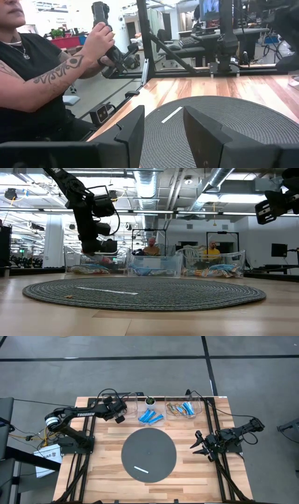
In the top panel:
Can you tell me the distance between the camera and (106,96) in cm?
296.6

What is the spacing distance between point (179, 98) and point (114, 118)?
24.2 cm

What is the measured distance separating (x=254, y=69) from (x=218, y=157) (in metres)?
0.786

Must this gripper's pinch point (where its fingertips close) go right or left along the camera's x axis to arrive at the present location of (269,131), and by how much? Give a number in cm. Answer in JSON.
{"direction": "right", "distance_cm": 25.1}

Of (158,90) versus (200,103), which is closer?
(200,103)

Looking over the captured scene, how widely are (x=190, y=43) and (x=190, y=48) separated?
0.061 metres

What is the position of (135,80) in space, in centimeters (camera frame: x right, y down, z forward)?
(-8.5, -2.5, 86.6)

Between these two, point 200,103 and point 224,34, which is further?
point 224,34

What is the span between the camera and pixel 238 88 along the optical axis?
1.869 feet

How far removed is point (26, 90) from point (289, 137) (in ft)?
2.134

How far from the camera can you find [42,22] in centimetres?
388.8

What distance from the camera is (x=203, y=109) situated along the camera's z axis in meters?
0.458

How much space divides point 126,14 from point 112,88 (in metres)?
2.659

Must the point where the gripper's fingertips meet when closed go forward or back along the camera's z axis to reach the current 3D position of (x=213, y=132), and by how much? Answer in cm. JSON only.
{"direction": "back", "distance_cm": 4.2}

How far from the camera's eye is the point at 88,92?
3.308m

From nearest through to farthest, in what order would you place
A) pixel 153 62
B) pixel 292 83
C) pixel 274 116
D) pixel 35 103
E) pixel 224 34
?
pixel 274 116
pixel 35 103
pixel 292 83
pixel 224 34
pixel 153 62

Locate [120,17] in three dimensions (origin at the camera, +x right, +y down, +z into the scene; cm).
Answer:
(-95.0, -212.3, 474.3)

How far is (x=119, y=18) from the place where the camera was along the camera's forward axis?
4.746 metres

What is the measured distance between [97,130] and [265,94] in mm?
542

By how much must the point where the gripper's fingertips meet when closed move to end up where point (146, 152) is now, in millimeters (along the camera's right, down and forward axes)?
(-20, 127, 219)

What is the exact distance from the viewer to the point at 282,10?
398 millimetres

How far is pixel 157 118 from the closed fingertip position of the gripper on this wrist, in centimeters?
34.9

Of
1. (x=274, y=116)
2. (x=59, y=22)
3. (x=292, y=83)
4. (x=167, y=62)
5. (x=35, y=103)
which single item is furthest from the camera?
(x=59, y=22)

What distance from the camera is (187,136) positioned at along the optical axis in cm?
9.6

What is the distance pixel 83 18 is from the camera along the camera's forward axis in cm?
424.5

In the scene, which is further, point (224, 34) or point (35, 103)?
point (224, 34)

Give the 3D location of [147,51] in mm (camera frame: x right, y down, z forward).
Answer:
(-20, -180, 811)
